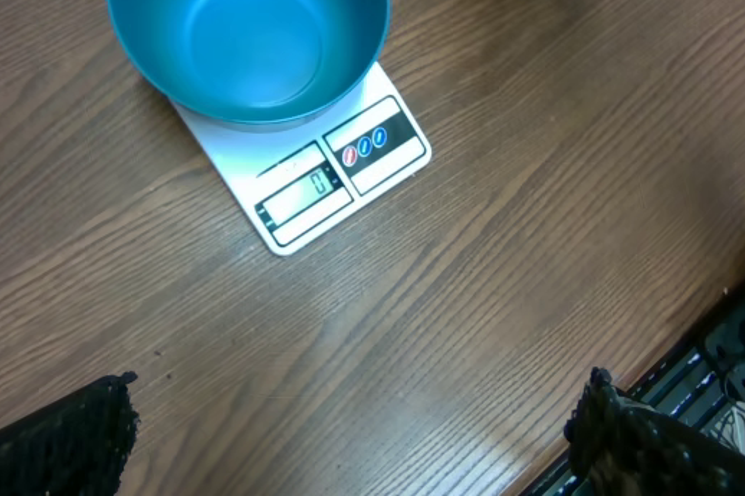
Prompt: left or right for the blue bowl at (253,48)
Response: left

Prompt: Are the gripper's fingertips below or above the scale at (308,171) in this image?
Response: below

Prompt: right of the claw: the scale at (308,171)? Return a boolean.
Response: false

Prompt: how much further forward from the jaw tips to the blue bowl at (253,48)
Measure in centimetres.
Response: ~30.1 centimetres

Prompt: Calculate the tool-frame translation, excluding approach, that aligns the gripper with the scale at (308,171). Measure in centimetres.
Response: left by 4.1 centimetres, down by 4.0 centimetres

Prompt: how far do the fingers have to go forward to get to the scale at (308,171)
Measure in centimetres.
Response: ~27.1 centimetres

